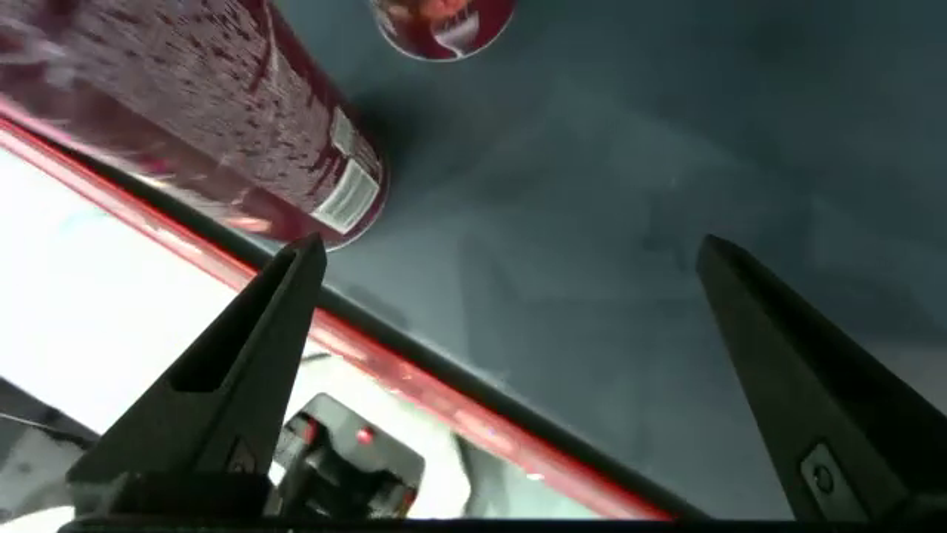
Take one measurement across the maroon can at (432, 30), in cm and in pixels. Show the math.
Real size ≈ 5.4 cm
Edge pixels: (381, 30), (502, 30)
Size in the image = 502 - 381 = 121 px
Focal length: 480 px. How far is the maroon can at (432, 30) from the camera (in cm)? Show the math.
Depth = focal length · real size / size in the image = 480 · 5.4 / 121 = 21.4 cm
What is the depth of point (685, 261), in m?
0.20
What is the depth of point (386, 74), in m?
0.22
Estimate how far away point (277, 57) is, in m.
0.13
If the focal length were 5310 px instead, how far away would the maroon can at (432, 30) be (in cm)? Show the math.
Depth = focal length · real size / size in the image = 5310 · 5.4 / 121 = 237.0 cm
